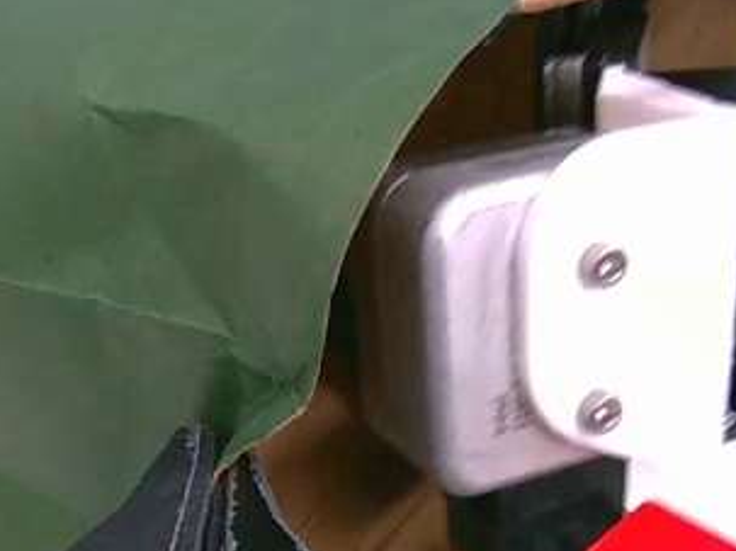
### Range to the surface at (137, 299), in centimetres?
approximately 13.1 cm

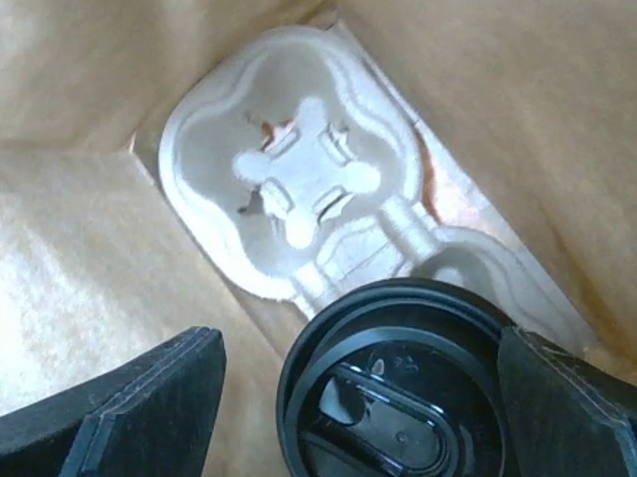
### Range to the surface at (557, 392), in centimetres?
approximately 10.3 cm

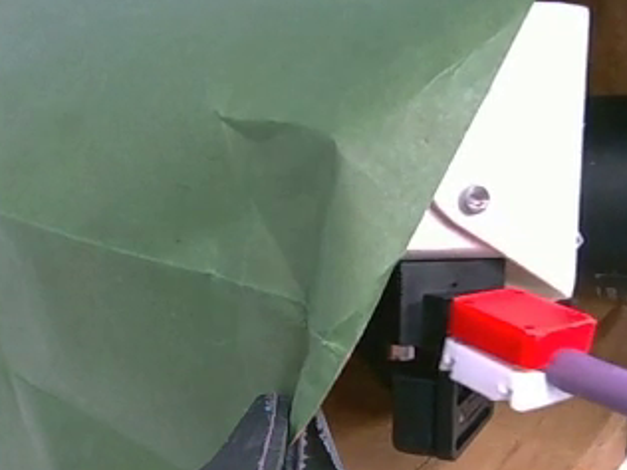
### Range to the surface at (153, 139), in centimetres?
approximately 14.8 cm

